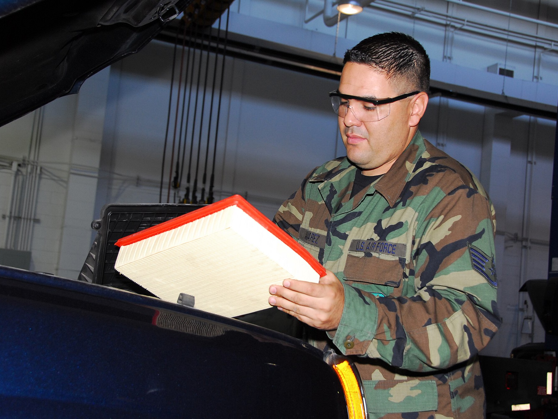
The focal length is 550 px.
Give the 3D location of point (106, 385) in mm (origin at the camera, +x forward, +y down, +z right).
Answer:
(705, 228, -224)

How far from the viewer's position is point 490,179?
873cm

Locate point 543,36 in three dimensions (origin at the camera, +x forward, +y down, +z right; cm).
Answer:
(882, -278, 426)

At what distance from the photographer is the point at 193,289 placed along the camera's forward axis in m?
1.05

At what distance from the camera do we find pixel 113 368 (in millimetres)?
717

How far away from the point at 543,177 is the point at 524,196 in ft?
2.00

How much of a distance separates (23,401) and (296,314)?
0.54 metres

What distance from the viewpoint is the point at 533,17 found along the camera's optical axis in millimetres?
8638

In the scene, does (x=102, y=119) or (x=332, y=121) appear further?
(x=332, y=121)

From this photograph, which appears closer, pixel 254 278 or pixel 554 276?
pixel 254 278

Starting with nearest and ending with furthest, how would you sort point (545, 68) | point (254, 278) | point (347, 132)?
point (254, 278) < point (347, 132) < point (545, 68)

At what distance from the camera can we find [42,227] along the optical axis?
6701 mm

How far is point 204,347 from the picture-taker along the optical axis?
80 cm

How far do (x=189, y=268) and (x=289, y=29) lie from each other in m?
6.70

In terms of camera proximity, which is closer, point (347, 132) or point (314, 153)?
point (347, 132)

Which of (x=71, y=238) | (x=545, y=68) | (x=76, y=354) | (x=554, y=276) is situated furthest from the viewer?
(x=545, y=68)

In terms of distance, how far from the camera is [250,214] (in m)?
0.87

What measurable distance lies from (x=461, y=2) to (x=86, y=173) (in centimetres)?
544

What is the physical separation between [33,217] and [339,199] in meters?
5.88

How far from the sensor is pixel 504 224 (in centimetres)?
883

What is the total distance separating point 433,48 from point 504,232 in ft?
10.3

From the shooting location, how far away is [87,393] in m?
0.69

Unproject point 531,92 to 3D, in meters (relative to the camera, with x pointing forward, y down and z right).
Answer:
(8.20, -1.75, 3.78)
